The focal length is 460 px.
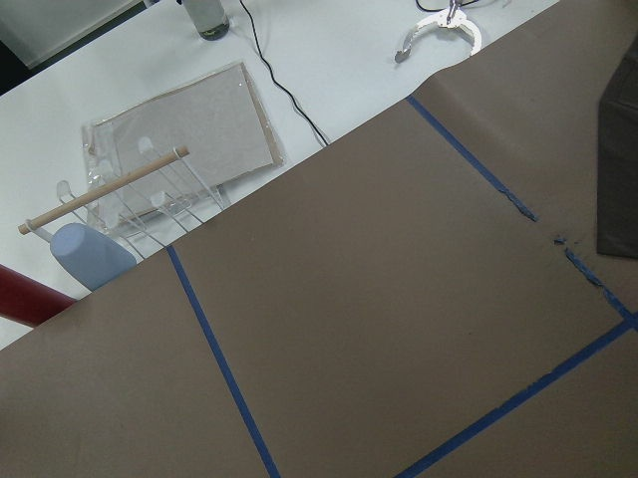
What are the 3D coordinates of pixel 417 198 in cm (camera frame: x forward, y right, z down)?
(59.3, 12.5, -5.5)

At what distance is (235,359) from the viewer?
55.5cm

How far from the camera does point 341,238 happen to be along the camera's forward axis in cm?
59.2

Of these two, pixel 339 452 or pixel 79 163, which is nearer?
pixel 339 452

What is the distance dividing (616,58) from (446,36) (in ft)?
1.002

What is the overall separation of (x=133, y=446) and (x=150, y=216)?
39.7cm

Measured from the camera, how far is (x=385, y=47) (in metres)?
0.860

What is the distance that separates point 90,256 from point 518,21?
0.804 meters

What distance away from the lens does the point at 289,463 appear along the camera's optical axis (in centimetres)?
49.2

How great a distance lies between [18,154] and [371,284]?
81.0cm

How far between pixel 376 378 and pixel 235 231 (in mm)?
270

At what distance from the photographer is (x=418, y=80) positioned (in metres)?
0.809

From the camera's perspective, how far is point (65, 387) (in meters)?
0.587

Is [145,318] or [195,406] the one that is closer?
[195,406]

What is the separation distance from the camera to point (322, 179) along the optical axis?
0.637 m

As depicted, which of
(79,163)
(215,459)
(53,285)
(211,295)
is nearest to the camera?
(215,459)

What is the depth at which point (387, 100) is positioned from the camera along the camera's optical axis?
805mm

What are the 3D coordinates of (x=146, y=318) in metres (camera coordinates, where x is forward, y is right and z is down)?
(0.605, -0.226, 0.100)

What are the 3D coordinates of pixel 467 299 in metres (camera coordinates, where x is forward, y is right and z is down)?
(0.526, 0.167, 0.065)

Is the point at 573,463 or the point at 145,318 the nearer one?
the point at 573,463

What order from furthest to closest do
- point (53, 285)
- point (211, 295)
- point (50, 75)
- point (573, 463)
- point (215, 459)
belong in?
point (50, 75), point (53, 285), point (211, 295), point (215, 459), point (573, 463)

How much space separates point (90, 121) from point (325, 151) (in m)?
0.563

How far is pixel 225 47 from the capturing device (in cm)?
95.0
